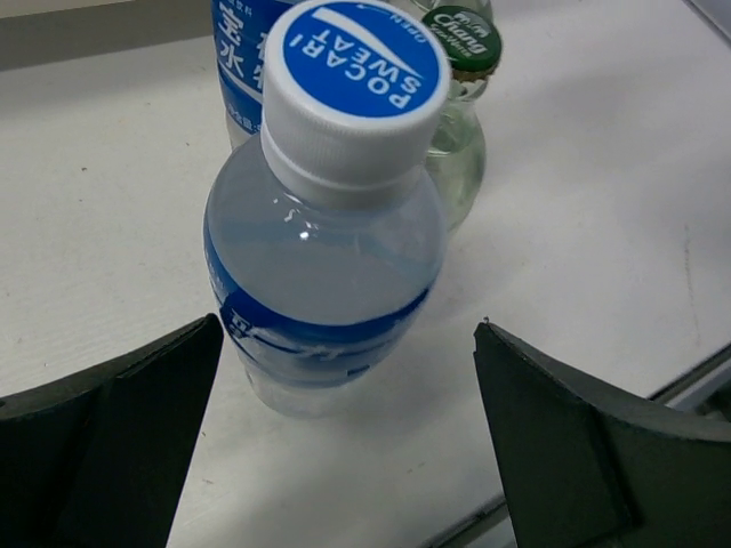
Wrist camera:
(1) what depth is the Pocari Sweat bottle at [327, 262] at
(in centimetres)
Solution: 9.0
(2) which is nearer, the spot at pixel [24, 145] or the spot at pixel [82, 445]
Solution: spot at pixel [82, 445]
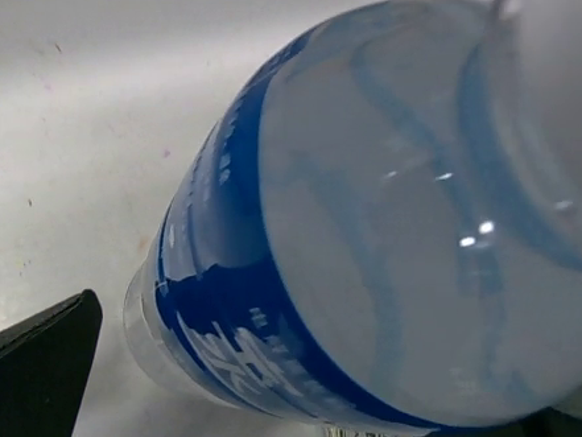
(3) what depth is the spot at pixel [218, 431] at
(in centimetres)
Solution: 20.1
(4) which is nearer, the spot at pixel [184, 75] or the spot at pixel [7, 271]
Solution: spot at pixel [7, 271]
